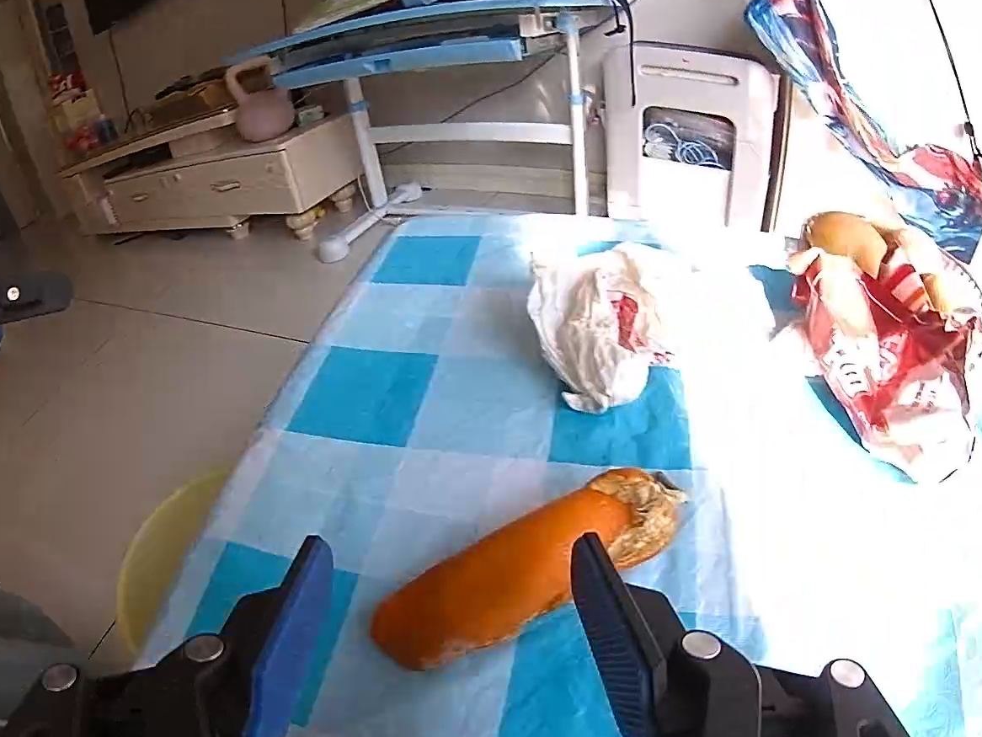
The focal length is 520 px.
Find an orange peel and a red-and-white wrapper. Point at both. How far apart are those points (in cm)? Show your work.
Orange peel: pixel (511, 579), depth ≈ 14.2 cm
Red-and-white wrapper: pixel (890, 352), depth ≈ 16.6 cm
Difference in the image plane ≈ 19.2 cm
Depth difference = 16.6 - 14.2 = 2.4 cm
Straight-line distance = √(difference in the image plane² + depth difference²) = √(19.2² + 2.4²) = 19.3 cm
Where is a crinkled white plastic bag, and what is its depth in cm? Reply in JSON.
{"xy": [591, 331], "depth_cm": 20.1}
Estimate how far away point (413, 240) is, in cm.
32.0
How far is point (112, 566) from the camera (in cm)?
69.8
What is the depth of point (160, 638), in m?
0.154
